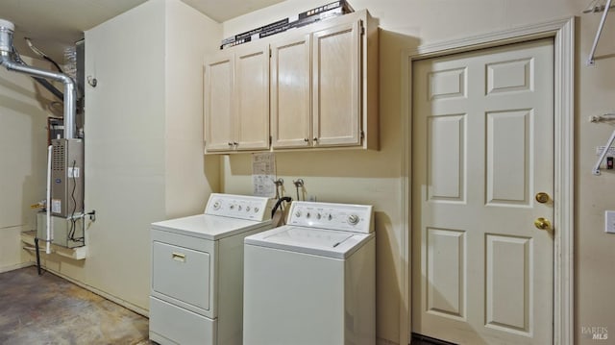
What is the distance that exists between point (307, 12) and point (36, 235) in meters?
3.71

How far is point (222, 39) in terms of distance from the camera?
276 centimetres

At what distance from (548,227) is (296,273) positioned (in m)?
1.44

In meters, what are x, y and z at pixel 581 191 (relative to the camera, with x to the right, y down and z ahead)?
(1.44, 0.10, 1.54)

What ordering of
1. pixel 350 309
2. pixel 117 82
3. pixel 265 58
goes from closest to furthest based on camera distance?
pixel 350 309 < pixel 265 58 < pixel 117 82

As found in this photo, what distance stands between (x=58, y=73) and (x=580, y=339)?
182 inches

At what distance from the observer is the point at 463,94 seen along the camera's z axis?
1871 millimetres

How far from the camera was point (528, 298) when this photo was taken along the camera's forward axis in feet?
5.64

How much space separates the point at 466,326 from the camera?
1.87 m

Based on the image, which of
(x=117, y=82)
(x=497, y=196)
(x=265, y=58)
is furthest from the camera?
(x=117, y=82)

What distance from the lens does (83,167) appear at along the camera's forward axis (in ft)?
9.71

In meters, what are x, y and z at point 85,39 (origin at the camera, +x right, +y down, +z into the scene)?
(-2.27, -1.35, 2.99)

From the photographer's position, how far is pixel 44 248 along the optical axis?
3350 millimetres

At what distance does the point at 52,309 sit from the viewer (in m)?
2.53

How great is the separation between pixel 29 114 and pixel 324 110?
3984 mm

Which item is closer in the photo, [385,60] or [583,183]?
[583,183]

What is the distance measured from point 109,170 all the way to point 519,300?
11.0 ft

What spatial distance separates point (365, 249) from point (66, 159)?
2957 mm

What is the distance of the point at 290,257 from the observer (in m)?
1.55

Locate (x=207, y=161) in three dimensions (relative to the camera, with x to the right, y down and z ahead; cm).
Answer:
(-91, -10, 265)

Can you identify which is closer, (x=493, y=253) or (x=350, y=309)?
(x=350, y=309)

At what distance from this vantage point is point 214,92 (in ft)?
7.97

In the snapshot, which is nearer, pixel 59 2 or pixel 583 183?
pixel 583 183
